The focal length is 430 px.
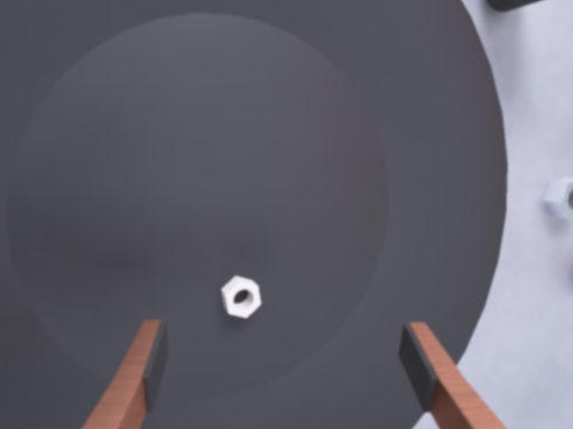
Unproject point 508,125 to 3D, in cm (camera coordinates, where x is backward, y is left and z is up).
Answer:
(-21.7, -11.1, 4.5)

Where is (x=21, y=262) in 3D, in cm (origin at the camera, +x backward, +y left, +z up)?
(-13.8, 8.8, -1.6)

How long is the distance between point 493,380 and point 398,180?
0.132 m

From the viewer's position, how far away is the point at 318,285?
0.184m

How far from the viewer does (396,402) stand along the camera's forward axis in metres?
0.197

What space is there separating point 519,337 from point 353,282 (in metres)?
0.118

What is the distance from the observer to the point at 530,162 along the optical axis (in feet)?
0.746

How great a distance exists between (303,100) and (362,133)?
31 mm

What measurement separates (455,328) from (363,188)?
0.258ft

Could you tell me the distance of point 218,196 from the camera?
16.0cm

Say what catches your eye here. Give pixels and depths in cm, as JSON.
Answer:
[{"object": "plate", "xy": [179, 174], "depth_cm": 15.3}, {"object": "nut", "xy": [247, 304], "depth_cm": 16.8}]

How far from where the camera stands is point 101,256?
14.7 centimetres

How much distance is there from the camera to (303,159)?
0.172 meters

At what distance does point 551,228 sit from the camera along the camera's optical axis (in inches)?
9.50

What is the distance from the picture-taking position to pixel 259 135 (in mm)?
163
